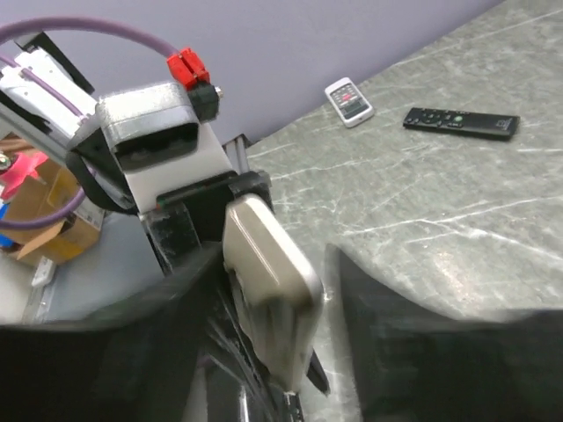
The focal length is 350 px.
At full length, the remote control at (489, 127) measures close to 15.1 cm.
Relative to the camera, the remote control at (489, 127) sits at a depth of 46.0 cm.
